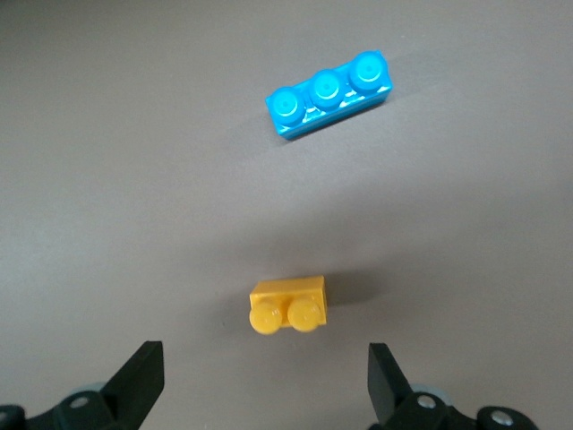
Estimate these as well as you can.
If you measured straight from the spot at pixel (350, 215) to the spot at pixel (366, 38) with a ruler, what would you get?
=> About 0.151 meters
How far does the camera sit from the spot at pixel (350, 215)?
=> About 0.310 meters
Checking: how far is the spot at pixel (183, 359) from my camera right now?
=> About 0.345 meters
